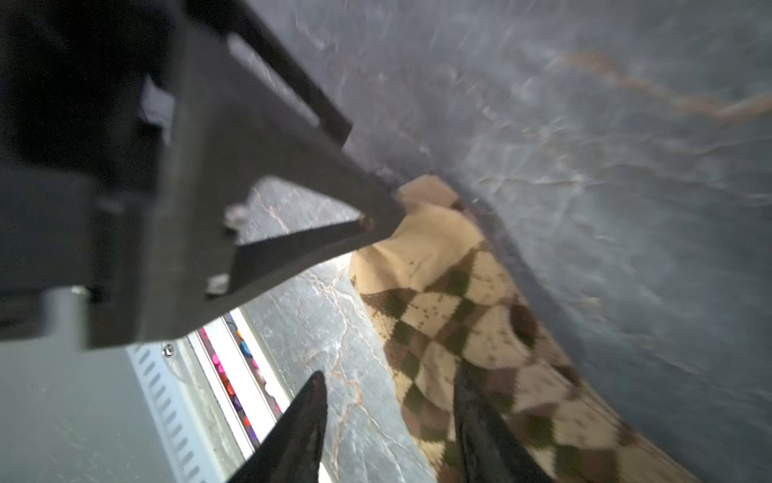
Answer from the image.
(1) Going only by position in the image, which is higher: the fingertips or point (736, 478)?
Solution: the fingertips
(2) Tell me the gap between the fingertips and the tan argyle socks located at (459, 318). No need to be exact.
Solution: 5 cm
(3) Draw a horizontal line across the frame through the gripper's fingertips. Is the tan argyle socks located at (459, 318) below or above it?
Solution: above
